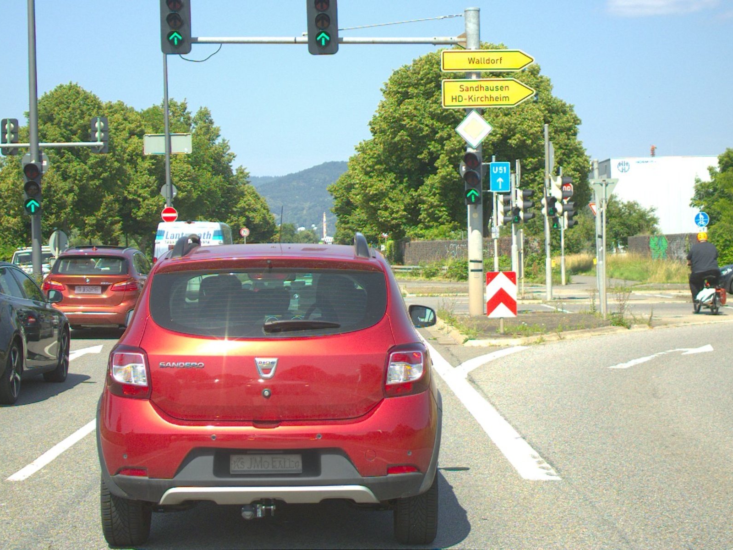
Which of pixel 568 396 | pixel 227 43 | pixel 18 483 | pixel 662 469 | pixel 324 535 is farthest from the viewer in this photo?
pixel 227 43

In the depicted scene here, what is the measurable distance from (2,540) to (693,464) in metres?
5.15

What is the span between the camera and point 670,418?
47.0ft

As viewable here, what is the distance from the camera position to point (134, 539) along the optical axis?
299 inches

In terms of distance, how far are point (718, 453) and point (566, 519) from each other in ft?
11.0

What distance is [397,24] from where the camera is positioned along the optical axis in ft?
111

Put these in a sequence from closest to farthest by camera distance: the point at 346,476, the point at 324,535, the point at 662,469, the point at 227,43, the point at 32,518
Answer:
the point at 346,476 < the point at 324,535 < the point at 32,518 < the point at 662,469 < the point at 227,43

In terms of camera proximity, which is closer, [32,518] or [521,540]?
[521,540]

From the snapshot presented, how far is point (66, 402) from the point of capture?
51.7ft

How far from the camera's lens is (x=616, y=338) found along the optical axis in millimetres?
26175

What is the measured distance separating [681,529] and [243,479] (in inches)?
104

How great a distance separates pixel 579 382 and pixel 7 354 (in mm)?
6759

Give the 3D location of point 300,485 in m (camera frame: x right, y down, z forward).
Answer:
(-0.31, 0.99, 7.45)

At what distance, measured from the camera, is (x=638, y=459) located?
11530 mm

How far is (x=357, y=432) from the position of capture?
7333mm

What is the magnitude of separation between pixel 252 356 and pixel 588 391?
10.1 meters

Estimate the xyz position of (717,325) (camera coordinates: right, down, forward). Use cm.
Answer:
(672, 96, 3016)

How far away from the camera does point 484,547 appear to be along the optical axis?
8076 millimetres

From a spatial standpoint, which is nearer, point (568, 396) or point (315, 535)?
point (315, 535)

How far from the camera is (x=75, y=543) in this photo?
327 inches

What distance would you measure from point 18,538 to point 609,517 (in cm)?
332

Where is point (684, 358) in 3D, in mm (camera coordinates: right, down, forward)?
(4424, 1156, 21942)

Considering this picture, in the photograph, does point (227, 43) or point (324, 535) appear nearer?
point (324, 535)
